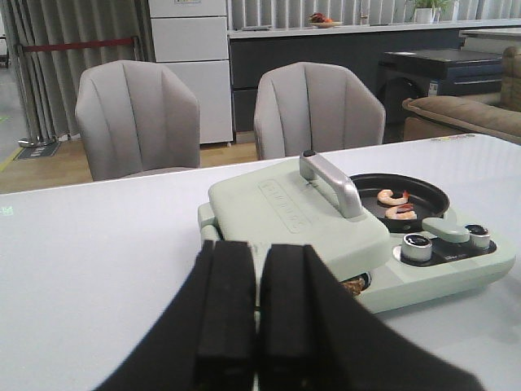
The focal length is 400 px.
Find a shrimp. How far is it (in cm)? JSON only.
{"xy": [400, 212], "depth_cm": 58.4}
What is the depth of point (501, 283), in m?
0.52
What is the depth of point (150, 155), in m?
1.76
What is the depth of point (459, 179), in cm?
83.7
